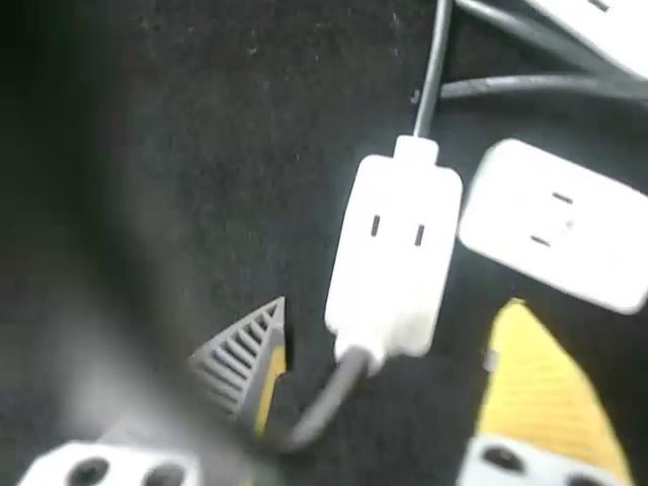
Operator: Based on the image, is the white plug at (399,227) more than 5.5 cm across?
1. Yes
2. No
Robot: 2. No
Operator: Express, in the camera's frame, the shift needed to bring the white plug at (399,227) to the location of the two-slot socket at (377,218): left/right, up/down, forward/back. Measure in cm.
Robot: left: 0.6 cm, up: 0.2 cm and forward: 0.1 cm
